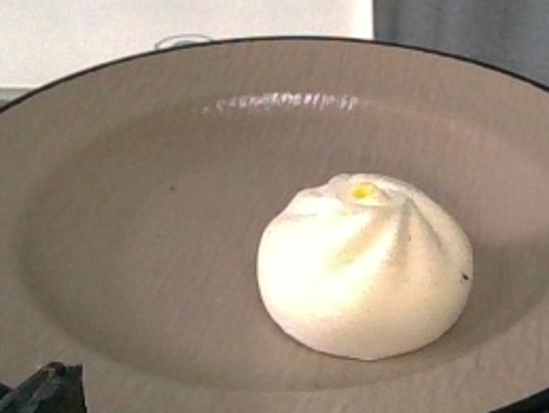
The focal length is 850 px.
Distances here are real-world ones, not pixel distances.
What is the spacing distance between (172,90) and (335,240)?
5.34 inches

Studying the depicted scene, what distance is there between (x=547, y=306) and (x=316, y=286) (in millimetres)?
59

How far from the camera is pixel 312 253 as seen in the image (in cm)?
21.1

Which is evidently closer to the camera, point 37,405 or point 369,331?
point 37,405

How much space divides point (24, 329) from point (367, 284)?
3.26 inches

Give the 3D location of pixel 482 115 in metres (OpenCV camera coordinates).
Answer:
(0.075, -0.033, 0.300)

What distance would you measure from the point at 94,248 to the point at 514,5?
0.391 metres

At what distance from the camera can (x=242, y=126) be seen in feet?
1.060

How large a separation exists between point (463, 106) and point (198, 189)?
101 millimetres

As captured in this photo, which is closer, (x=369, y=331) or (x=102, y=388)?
(x=102, y=388)

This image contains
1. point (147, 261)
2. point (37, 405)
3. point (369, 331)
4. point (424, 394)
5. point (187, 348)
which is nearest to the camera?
point (37, 405)

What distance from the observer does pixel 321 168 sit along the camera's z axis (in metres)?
0.307

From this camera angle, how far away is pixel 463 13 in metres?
0.536

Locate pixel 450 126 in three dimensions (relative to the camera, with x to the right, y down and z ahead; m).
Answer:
(0.064, -0.029, 0.305)

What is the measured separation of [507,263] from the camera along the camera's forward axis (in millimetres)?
250

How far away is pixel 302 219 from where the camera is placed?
8.67 inches

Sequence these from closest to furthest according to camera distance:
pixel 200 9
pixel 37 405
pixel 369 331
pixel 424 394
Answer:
pixel 37 405 < pixel 424 394 < pixel 369 331 < pixel 200 9

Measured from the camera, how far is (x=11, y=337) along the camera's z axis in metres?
0.200

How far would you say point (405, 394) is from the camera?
0.591ft

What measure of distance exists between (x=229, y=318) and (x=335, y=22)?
0.316m

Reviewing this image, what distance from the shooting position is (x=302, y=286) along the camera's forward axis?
21.1 cm

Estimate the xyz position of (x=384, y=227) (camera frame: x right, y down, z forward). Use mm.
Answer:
(28, 5, 210)
